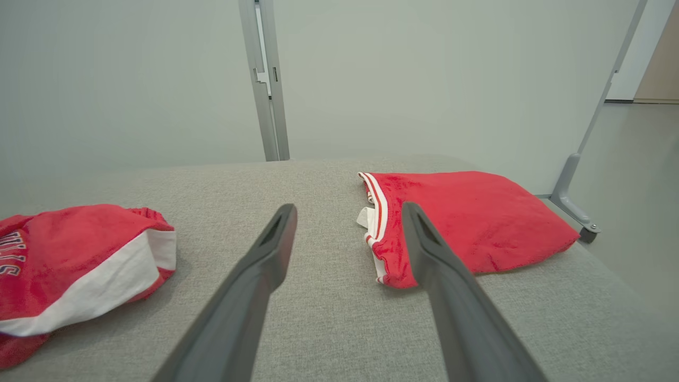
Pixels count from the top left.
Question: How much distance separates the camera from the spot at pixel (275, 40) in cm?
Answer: 66.0 centimetres or so.

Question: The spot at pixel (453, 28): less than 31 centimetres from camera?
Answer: No.

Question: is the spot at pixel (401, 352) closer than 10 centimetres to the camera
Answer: No.

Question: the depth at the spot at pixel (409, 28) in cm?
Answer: The spot at pixel (409, 28) sits about 65.9 centimetres away.

